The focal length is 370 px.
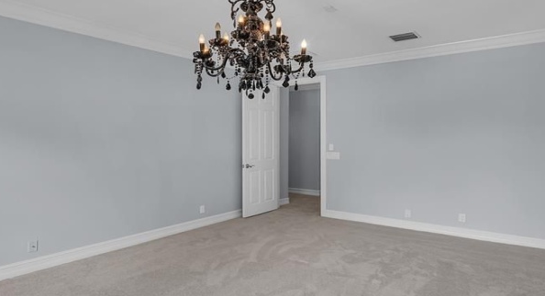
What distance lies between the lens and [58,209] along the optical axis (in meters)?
3.80

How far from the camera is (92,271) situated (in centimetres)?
363

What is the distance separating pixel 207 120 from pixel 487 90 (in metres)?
3.83

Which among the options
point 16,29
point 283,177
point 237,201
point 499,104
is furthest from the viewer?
point 283,177

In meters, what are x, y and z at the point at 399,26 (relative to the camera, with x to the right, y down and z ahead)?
(1.43, -1.39, 4.20)

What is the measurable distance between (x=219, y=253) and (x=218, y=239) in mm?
547

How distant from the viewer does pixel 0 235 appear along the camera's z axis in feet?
11.1

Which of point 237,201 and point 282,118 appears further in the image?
point 282,118

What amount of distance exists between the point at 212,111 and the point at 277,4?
2.48 m

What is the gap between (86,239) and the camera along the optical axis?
13.3ft

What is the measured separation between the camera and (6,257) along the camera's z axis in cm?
343

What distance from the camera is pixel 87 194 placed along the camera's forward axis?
4048 millimetres

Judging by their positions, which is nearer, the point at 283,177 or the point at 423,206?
the point at 423,206

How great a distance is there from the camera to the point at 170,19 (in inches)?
153

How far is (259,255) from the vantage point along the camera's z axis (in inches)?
165

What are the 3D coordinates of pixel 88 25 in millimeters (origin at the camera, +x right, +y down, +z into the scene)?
(-2058, -1374, 3972)

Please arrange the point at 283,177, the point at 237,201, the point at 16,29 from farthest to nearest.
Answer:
the point at 283,177 → the point at 237,201 → the point at 16,29

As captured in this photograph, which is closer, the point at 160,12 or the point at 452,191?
the point at 160,12

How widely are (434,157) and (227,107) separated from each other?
124 inches

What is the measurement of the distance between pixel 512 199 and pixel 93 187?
200 inches

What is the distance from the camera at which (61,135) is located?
379 cm

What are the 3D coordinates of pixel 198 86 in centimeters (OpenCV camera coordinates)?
(-52, -43, 255)

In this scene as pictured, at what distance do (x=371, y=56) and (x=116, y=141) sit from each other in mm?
3866
